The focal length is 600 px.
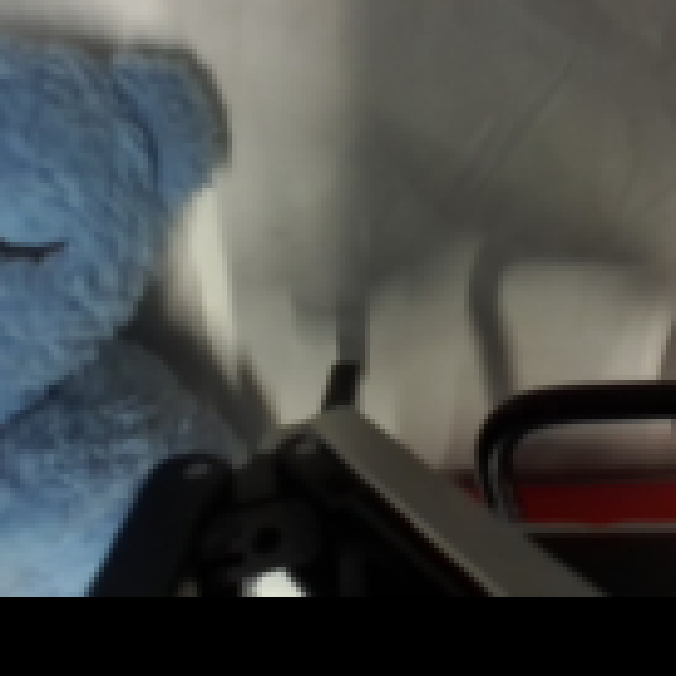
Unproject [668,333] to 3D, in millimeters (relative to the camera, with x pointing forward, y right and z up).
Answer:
(155, 90, 1)

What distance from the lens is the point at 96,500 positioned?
12.3 centimetres

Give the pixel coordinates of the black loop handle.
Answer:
(663, 402)

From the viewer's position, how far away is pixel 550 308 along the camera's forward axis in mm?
153

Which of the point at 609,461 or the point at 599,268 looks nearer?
the point at 599,268

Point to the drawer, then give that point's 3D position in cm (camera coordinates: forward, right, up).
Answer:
(614, 505), at (18.4, 8.7, -5.3)

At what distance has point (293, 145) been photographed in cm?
13.3

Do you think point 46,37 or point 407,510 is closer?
point 407,510

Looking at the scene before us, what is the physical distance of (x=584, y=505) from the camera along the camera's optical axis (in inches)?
7.27

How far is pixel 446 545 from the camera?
0.258ft

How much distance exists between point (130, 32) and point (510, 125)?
0.267 feet

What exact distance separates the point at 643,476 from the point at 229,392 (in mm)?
132

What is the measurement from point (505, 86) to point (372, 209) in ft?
0.134

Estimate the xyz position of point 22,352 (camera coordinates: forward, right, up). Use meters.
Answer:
(0.110, -0.054, -0.002)

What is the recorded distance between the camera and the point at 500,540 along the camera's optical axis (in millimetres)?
78

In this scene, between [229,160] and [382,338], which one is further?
[382,338]

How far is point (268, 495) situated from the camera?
10.6 cm

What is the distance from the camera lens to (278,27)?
119 millimetres

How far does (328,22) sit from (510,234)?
6.4 cm
